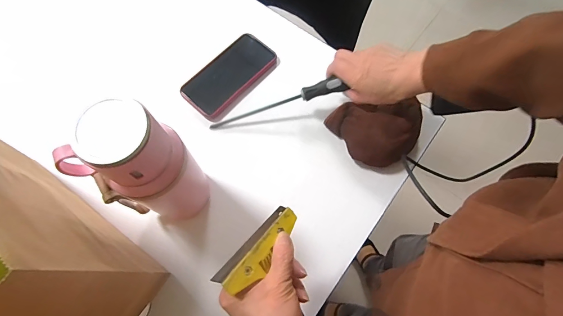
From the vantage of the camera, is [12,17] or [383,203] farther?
[12,17]

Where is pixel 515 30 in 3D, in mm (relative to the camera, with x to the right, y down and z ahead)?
(233, -128, 319)

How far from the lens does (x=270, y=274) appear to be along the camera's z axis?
293 millimetres

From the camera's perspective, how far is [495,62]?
31.7cm

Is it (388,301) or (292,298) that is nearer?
(292,298)

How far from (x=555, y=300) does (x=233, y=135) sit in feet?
1.35

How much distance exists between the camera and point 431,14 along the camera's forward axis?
5.319 feet

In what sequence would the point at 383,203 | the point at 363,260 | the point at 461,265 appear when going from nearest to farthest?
the point at 461,265
the point at 383,203
the point at 363,260

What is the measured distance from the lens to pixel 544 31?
30.2 centimetres

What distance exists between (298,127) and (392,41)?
57.92 inches

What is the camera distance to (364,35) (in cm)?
172.5

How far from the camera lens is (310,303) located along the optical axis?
403mm

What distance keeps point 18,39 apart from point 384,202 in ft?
2.62

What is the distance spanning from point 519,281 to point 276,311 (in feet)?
0.60

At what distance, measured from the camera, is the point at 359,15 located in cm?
70.1

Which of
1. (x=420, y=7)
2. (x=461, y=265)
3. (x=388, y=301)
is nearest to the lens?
(x=461, y=265)

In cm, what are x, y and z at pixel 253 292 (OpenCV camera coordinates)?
(-2.6, 12.4, 29.0)

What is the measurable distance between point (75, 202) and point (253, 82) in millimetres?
303

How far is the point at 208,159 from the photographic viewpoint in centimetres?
47.6

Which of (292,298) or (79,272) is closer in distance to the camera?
(79,272)

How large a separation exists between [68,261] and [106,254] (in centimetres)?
7.2

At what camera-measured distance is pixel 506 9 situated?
5.535 ft

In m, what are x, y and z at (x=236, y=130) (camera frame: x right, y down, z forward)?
(-0.070, -0.042, 0.491)
